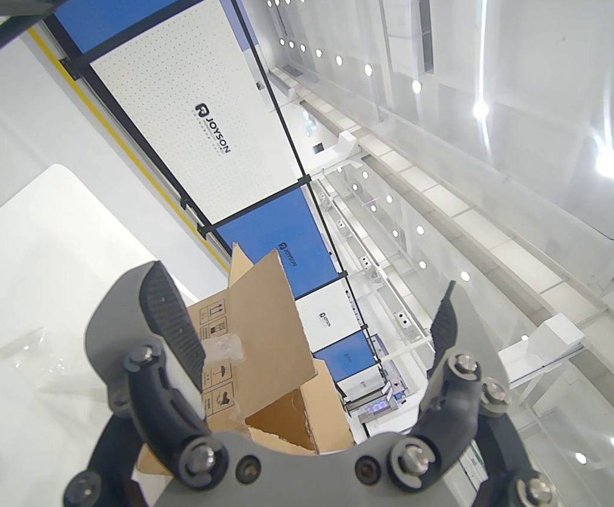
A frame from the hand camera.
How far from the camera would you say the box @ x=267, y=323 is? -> That's 39.5 centimeters.
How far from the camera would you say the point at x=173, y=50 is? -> That's 195.0 centimeters.
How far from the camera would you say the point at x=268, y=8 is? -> That's 843.1 centimeters.
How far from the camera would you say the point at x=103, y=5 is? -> That's 171.6 centimeters.
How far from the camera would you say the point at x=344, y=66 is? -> That's 777.0 centimeters.
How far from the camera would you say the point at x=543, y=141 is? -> That's 429.4 centimeters.
